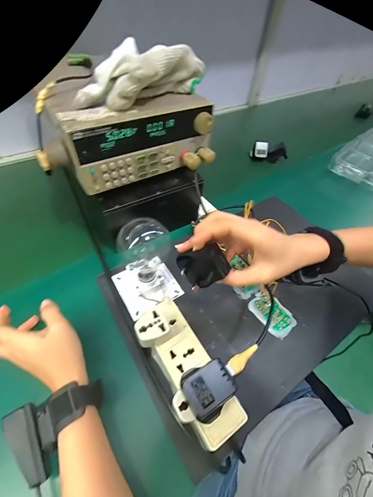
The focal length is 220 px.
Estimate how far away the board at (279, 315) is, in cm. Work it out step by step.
Opposite edges: (254, 296), (290, 332)
True span ≈ 7.9 cm
Span in the image = √((290 − 254)² + (332 − 296)²) = 51 px
Depth = focal length × true span / span in the image = 220 × 7.9 / 51 = 34.1 cm
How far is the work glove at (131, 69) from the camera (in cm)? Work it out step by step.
Opposite edges: (74, 98), (204, 64)
True span ≈ 18.5 cm
Span in the image = √((204 − 74)² + (98 − 64)²) = 134 px
Depth = focal length × true span / span in the image = 220 × 18.5 / 134 = 30.4 cm
